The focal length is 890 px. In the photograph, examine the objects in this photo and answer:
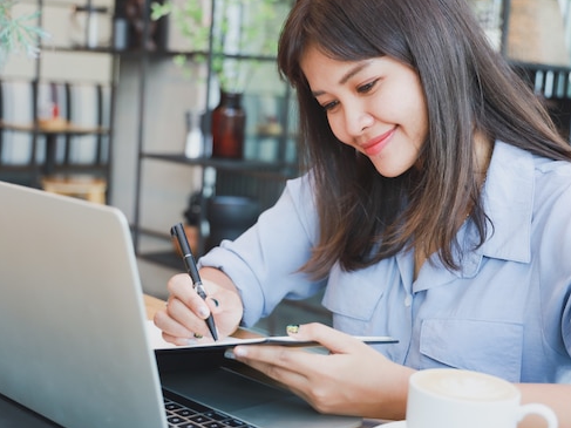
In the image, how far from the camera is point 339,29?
45.4 inches

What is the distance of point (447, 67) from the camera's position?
1170 mm

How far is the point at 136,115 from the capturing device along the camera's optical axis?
487cm

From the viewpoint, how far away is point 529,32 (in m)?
2.85

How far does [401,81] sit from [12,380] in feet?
2.02

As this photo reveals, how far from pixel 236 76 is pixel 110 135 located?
883 millimetres

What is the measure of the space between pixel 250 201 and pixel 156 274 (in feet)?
2.70

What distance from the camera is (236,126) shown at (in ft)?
12.1

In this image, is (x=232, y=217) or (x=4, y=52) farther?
(x=232, y=217)

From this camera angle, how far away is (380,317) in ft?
4.28

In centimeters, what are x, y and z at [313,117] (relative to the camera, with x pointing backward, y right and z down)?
(-142, 5, -15)

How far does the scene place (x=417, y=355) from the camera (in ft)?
3.99

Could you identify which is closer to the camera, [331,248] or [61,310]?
[61,310]

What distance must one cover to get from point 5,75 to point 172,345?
209 inches

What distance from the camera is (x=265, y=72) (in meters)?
4.11

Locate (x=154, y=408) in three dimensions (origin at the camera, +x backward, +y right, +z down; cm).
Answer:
(-70, -10, 15)

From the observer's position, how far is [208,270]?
1.41m

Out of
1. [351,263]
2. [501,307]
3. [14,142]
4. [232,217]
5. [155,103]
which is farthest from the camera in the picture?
[14,142]

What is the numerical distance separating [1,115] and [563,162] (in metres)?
4.93

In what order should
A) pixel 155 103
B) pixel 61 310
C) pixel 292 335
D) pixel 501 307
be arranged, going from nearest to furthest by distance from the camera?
pixel 61 310, pixel 292 335, pixel 501 307, pixel 155 103

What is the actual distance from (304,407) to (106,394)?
0.25 meters

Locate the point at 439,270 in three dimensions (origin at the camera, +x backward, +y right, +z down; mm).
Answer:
(-1210, 210, 77)

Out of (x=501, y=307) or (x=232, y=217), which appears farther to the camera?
(x=232, y=217)
